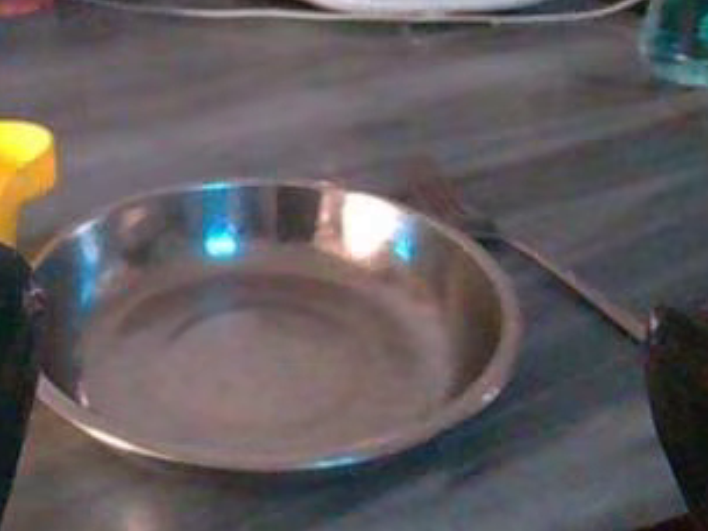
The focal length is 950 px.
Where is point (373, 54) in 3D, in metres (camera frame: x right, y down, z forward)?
(0.011, -0.133, 0.590)

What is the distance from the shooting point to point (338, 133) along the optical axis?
1.569ft

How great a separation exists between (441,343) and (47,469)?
0.132 m

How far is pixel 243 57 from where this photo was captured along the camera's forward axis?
576mm

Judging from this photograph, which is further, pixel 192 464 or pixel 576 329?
pixel 576 329

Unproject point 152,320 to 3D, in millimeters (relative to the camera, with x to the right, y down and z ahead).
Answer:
(-69, 18, 316)

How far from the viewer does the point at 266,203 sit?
355mm

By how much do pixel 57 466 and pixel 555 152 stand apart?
0.991 feet

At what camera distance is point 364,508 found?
0.862ft

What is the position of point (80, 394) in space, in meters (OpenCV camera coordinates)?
(-0.082, 0.038, 0.277)

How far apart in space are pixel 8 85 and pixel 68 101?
0.146 ft

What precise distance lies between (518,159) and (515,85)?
11.0cm

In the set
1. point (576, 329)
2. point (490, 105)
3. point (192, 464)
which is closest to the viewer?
point (192, 464)

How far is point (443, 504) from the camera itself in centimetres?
26.7

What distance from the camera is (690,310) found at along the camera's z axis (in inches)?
3.92

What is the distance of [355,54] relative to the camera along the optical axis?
588 mm

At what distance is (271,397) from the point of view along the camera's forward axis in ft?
0.977

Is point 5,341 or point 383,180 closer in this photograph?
point 5,341

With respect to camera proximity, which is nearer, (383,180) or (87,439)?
(87,439)

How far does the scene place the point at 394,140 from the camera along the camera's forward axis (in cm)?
47.4

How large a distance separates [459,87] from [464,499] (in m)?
0.328

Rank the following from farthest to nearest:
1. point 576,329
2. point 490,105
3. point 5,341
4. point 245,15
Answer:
point 245,15
point 490,105
point 576,329
point 5,341

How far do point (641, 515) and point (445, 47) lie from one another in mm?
399
